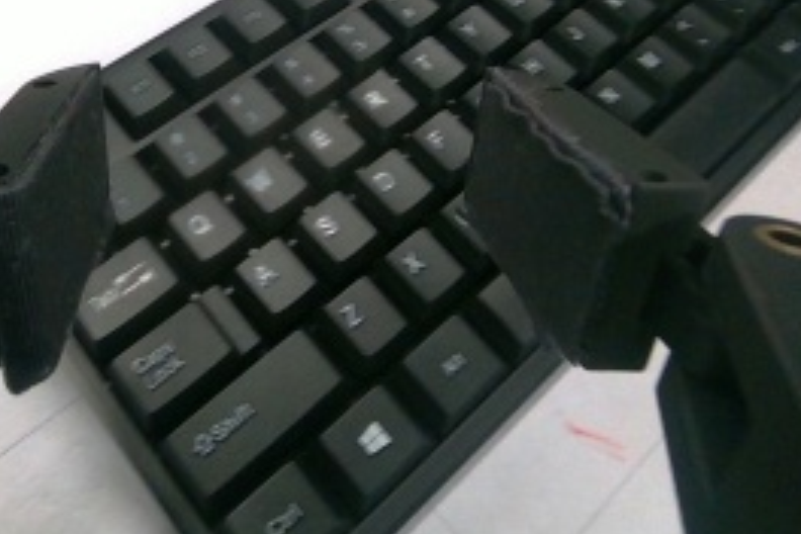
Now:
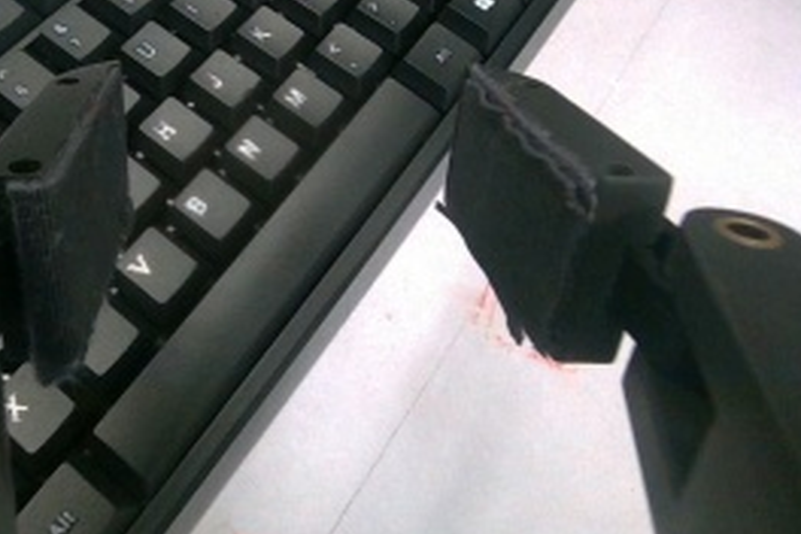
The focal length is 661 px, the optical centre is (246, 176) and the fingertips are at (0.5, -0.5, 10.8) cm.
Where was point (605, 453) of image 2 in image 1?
out of view
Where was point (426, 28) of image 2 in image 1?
[771, 20]
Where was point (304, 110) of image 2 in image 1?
[655, 71]
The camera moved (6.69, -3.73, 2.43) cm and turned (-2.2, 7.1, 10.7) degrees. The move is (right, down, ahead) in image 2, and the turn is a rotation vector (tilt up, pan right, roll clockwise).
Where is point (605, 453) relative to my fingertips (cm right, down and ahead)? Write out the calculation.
In image 1: out of view, so can't triangulate
Estimated depth ~ 14.9 cm
Right of the camera = (x - centre x) * depth / focal length = (605 - 246) * 14.9 / 661 = 8.1 cm
Down from the camera = (y - centre y) * depth / focal length = (453 - 176) * 14.9 / 661 = 6.2 cm
From the fingertips = (right, down, depth) - fingertips = (8.1, 6.2, 14.9) - (0.5, -0.5, 10.8) = (7.6, 6.7, 4.1) cm
Would closing now pinch that exact spot? no
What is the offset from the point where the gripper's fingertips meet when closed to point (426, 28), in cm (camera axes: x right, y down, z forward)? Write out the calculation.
In image 1: (771, 20)
Lens distortion: small
Corrected for the turn = (771, 20) rotated by (2.2, -7.1, -10.7) degrees = (618, -74)
Disparity in x = 618 - 426 = 192 px
Pixels from centre = 618 - 246 = 372 px
Depth = (focal length * move right - pixels from centre * move ahead) / disparity = (661 * 6.69 - 372 * 2.43) / 192 = (4422.09 - 903.96) / 192 = 3518.13 / 192 = 18.3 cm
Right of the camera = (x - centre x) * depth / focal length = (426 - 246) * 18.3 / 661 = 5.0 cm
Down from the camera = (y - centre y) * depth / focal length = (28 - 176) * 18.3 / 661 = -4.1 cm
From the fingertips = (right, down, depth) - fingertips = (5.0, -4.1, 18.3) - (0.5, -0.5, 10.8) = (4.5, -3.6, 7.5) cm
Would closing now pinch that exact spot? no
